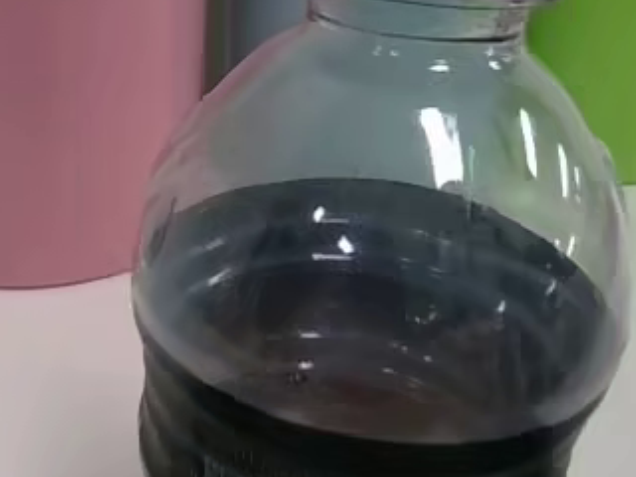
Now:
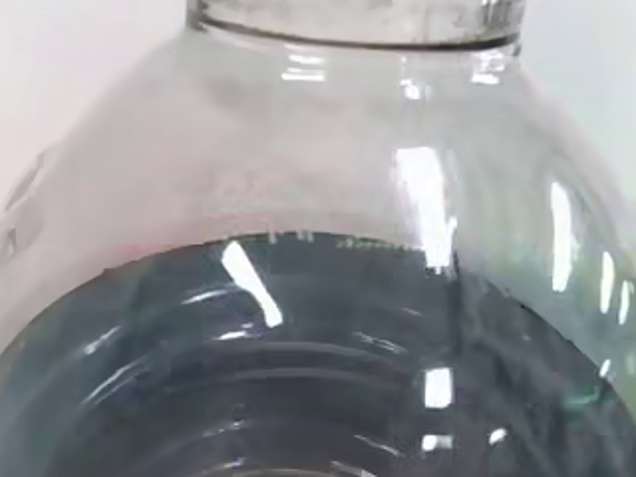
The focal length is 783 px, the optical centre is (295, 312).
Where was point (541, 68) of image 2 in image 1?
out of view
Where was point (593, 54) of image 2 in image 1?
out of view
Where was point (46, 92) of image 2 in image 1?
out of view
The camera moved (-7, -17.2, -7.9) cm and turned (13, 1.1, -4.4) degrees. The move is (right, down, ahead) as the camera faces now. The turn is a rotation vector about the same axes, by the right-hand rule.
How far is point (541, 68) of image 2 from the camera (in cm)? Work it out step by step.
In image 1: out of view, so can't triangulate
Estimated depth ≈ 51.8 cm
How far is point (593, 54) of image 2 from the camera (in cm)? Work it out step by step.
In image 1: out of view, so can't triangulate
Estimated depth ≈ 53.2 cm
